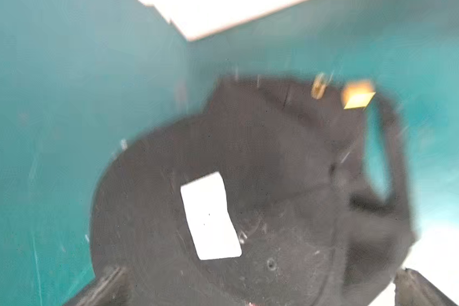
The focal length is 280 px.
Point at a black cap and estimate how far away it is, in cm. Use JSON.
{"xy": [326, 239], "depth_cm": 17.0}
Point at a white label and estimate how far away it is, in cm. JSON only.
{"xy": [203, 195], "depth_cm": 19.3}
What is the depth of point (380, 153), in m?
0.246
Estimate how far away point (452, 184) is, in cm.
24.0
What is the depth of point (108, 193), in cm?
24.8
